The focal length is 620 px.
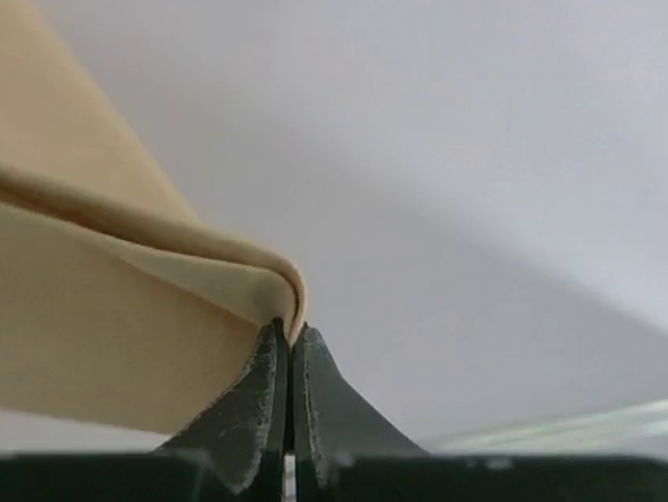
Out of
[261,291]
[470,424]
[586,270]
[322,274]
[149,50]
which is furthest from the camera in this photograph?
[470,424]

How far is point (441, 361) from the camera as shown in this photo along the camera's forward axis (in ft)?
1.751

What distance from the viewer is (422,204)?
0.466 m

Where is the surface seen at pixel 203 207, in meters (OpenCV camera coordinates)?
(-0.093, -0.031, 0.439)

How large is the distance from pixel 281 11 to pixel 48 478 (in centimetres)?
39.4

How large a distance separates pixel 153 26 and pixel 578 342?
431mm

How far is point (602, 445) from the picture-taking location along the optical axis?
0.586m

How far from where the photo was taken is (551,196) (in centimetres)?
48.7

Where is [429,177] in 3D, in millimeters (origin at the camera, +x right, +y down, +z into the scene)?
(69, -54, 458)

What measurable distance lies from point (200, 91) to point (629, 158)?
326mm

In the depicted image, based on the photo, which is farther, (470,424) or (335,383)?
(470,424)

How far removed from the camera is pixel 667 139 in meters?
0.487

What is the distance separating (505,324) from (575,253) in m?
0.081

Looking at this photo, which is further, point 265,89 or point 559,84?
point 559,84

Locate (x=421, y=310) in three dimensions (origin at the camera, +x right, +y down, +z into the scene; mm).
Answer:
(70, 48, 508)

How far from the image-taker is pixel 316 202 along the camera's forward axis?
0.450m

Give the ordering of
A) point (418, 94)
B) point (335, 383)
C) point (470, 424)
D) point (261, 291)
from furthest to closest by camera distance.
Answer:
point (470, 424)
point (418, 94)
point (261, 291)
point (335, 383)

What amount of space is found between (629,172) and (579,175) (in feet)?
0.137

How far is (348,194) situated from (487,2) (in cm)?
15.7

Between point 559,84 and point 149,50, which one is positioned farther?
point 559,84

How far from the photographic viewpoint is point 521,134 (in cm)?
45.9

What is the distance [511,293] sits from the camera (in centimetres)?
51.8

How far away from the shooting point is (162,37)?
1.270 feet
